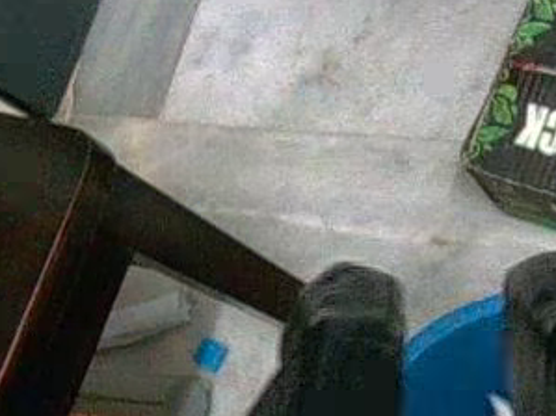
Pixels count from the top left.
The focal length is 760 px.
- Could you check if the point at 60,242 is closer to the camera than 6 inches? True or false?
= False.
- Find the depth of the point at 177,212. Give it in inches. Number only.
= 17.9
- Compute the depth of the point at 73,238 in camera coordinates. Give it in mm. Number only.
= 380
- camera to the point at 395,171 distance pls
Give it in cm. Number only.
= 77.7
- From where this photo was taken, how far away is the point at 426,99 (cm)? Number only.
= 78.7
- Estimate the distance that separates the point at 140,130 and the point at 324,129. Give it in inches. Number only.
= 9.4
